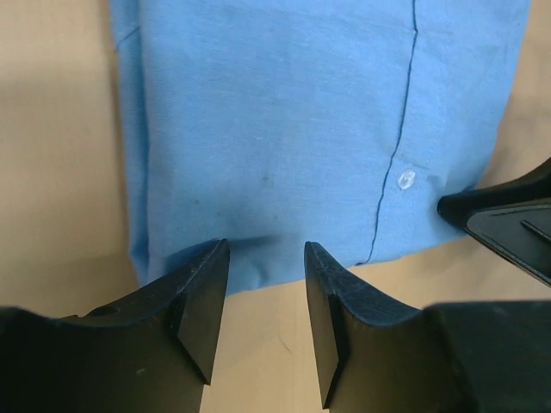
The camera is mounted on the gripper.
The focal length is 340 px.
Input: Turning the picture 90 degrees anticlockwise into portrait, which half would hold the white button located at (406, 180), the bottom or top?
Output: Top
Input: Would you need to subtract from the white button located at (406, 180)'s x-coordinate to reach the centre's x?
Output: Yes
